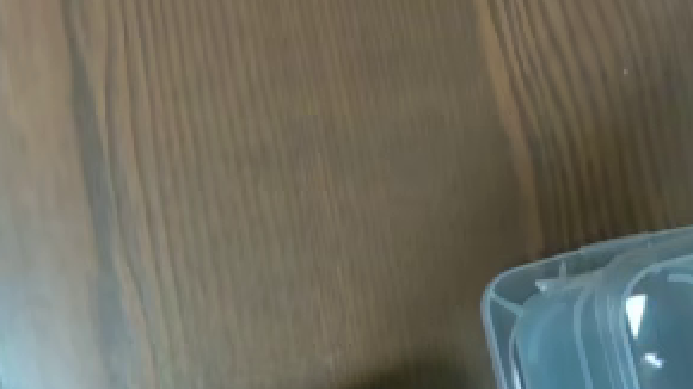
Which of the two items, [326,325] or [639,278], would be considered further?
[326,325]

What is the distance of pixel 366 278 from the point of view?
1.154 feet

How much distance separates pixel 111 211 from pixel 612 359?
0.21m

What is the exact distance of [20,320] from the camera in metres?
0.32

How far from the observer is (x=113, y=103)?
0.34m

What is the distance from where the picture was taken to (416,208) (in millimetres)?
363

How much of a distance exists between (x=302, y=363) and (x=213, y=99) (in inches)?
4.93

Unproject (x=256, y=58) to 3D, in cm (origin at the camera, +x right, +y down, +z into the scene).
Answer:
(-4.2, -6.2, 36.0)

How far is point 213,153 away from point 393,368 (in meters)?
0.12

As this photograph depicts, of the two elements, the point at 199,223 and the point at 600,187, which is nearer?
the point at 199,223

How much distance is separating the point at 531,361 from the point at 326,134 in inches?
5.51

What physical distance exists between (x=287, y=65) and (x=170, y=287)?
11.5cm

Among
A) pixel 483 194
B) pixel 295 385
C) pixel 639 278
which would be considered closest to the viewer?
pixel 639 278

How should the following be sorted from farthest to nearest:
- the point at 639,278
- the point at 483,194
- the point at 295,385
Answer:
the point at 483,194 > the point at 295,385 > the point at 639,278

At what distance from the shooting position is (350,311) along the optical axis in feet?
1.14

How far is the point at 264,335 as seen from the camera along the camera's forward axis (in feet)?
1.10

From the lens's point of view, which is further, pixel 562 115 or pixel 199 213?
pixel 562 115

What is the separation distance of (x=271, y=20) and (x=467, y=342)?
0.17 meters

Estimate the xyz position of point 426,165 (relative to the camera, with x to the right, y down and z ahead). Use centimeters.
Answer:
(3.7, -1.3, 36.8)

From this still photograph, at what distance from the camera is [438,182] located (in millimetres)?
368

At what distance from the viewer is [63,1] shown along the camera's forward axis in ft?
1.13

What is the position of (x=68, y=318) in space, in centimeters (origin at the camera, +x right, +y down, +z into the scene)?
(-11.7, 5.2, 32.0)

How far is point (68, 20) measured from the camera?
0.34 meters
